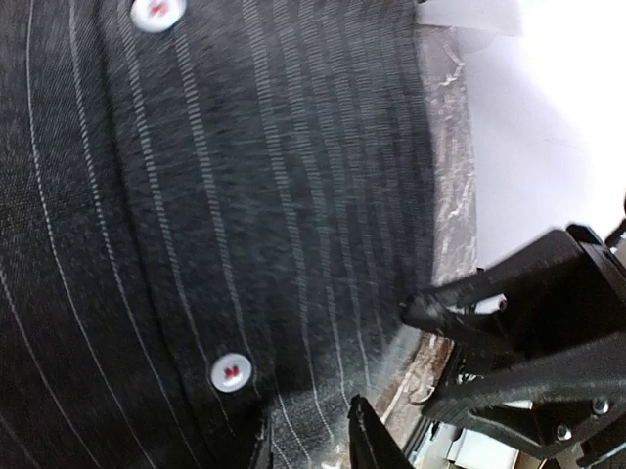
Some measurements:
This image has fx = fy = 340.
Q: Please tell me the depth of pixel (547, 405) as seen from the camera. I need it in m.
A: 0.094 m from the camera.
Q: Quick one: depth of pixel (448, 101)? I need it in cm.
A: The depth is 36.1 cm.
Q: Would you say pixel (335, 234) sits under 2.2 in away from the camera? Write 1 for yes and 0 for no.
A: 0
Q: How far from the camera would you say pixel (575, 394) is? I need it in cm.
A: 6.9 cm or so.
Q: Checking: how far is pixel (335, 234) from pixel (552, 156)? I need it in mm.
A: Around 579 mm, point to point.
